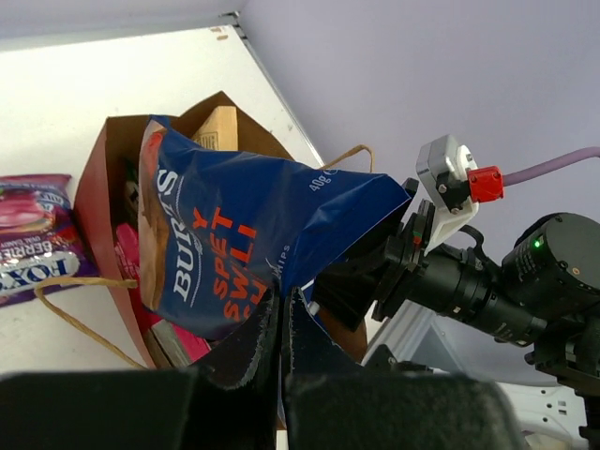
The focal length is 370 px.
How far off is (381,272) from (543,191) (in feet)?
1.671

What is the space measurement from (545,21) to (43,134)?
0.722m

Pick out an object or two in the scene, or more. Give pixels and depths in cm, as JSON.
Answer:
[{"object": "blue-and-white packet", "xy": [234, 243], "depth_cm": 14.6}]

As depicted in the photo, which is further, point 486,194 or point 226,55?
point 226,55

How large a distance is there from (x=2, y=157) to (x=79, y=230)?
0.431ft

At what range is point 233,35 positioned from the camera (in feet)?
2.513

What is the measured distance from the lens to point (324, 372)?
6.9cm

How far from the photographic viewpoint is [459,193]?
24.3 centimetres

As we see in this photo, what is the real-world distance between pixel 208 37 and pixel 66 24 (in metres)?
0.251

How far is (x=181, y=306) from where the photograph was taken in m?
0.191

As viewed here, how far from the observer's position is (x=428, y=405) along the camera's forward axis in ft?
0.102

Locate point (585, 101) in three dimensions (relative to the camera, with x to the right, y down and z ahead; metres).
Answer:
(0.413, -0.187, 0.534)

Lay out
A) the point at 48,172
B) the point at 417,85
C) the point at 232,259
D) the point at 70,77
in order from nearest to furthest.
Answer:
1. the point at 232,259
2. the point at 48,172
3. the point at 70,77
4. the point at 417,85

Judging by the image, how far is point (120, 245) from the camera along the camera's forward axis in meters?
0.354

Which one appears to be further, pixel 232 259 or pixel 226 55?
pixel 226 55

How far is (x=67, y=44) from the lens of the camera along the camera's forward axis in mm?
548

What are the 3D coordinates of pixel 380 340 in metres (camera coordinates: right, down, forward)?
(0.149, 0.226, 0.733)

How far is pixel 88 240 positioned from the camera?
0.429m
